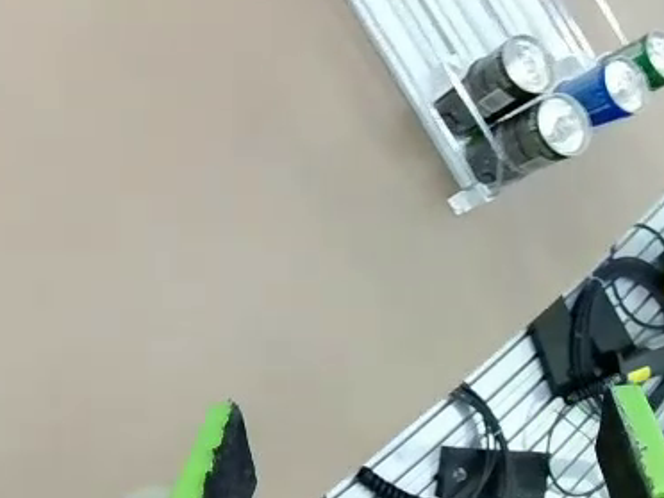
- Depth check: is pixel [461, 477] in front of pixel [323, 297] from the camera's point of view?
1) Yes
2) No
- 2
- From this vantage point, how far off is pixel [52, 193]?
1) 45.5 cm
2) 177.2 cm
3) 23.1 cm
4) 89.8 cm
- 1
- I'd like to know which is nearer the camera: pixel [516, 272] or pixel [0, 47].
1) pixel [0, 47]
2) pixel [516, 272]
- 1
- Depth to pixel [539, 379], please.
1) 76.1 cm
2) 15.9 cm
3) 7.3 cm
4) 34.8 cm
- 1
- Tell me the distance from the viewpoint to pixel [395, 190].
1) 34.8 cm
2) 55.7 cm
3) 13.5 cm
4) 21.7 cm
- 2
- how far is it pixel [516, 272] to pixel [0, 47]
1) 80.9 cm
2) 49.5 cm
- 2
